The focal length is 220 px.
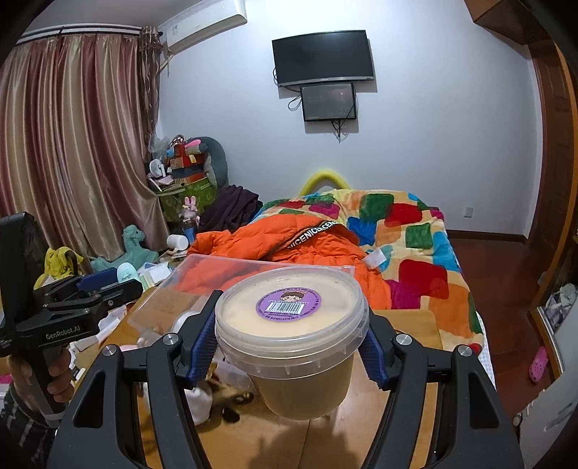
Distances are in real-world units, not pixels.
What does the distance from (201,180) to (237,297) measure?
73.58 inches

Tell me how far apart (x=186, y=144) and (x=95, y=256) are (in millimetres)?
1229

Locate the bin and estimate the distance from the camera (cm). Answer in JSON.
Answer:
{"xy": [253, 265], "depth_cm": 30.6}

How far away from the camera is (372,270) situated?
0.469m

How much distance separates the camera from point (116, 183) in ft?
4.778

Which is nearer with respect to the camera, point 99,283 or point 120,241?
point 99,283

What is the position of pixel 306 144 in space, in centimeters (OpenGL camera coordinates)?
(17.6, 75.3, -165.2)

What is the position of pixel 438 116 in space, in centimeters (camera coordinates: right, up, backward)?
(117.1, 93.3, -119.8)

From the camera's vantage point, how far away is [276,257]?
0.445 m

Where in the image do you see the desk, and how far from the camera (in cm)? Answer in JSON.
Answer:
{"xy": [408, 325], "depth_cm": 25.6}

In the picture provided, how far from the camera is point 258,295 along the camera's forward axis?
89mm

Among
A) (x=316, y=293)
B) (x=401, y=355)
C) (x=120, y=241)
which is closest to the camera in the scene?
(x=401, y=355)

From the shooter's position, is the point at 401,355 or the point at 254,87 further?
the point at 254,87

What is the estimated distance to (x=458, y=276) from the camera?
0.487 metres

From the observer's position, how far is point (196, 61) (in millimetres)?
1471

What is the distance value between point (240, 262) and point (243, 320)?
0.776ft

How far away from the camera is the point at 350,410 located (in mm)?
174

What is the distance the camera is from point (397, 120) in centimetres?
134.1

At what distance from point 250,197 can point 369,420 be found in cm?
117.2
